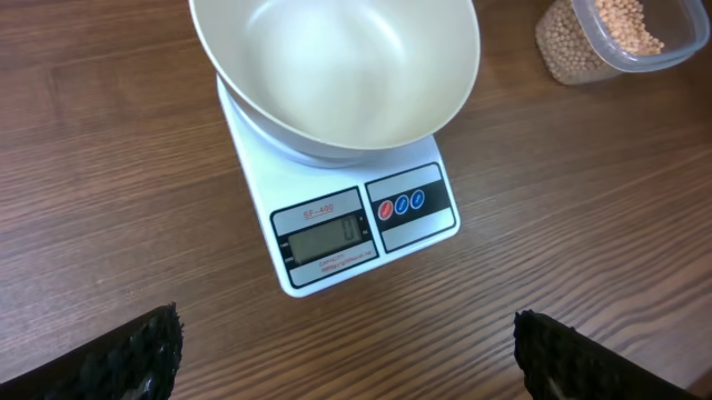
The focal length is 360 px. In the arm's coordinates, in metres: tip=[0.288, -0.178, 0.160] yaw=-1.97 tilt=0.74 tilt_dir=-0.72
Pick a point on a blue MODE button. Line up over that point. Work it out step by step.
Blue MODE button: at (418, 196)
Spot straight below the gripper: (286, 303)
Gap right in the picture ≈ 0.095 m
Gap up in the picture ≈ 0.083 m
Picture right, in the arm's axes = (cos(yaw), sin(yaw)) = (cos(-1.97), sin(-1.97)) = (-0.389, -0.921)
Picture up, in the arm's axes = (-sin(yaw), cos(yaw)) = (0.921, -0.389)
Move = gap right × picture right + gap up × picture up = 0.095 × (-0.389, -0.921) + 0.083 × (0.921, -0.389) = (0.039, -0.120) m
Target = tip + move = (0.288, -0.178) + (0.039, -0.120) = (0.327, -0.298) m
Length of the move = √(0.039² + (-0.120)²) = 0.126 m
Already lined up (within 0.02 m)? 0.126 ≥ 0.02, so no
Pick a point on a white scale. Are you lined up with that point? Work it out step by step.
White scale: at (349, 217)
Spot straight below the gripper: (286, 303)
Gap right in the picture ≈ 0.040 m
Gap up in the picture ≈ 0.061 m
Picture right, in the arm's axes = (cos(yaw), sin(yaw)) = (cos(-1.97), sin(-1.97)) = (-0.389, -0.921)
Picture up, in the arm's axes = (-sin(yaw), cos(yaw)) = (0.921, -0.389)
Move = gap right × picture right + gap up × picture up = 0.040 × (-0.389, -0.921) + 0.061 × (0.921, -0.389) = (0.041, -0.061) m
Target = tip + move = (0.288, -0.178) + (0.041, -0.061) = (0.329, -0.239) m
Length of the move = √(0.041² + (-0.061)²) = 0.073 m
Lined up (within 0.02 m)? 0.073 ≥ 0.02, so no
